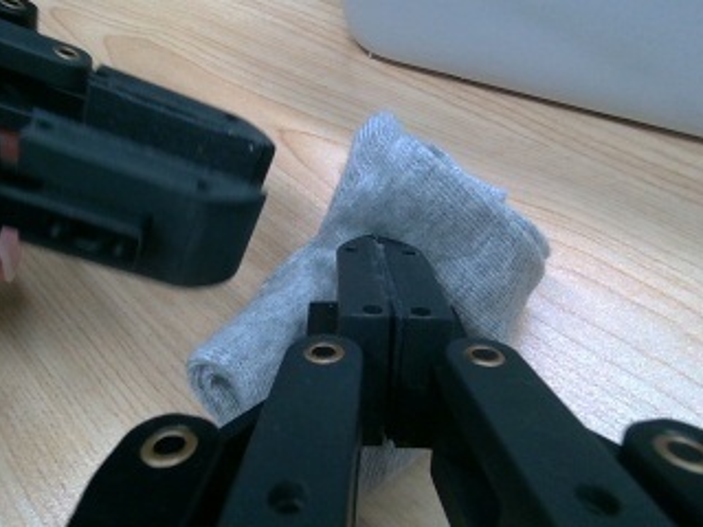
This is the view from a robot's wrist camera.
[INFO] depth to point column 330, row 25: 20.9 centimeters
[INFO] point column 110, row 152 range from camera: 8.0 centimeters
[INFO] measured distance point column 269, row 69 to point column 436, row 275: 14.4 centimeters
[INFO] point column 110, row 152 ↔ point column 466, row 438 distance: 7.2 centimeters
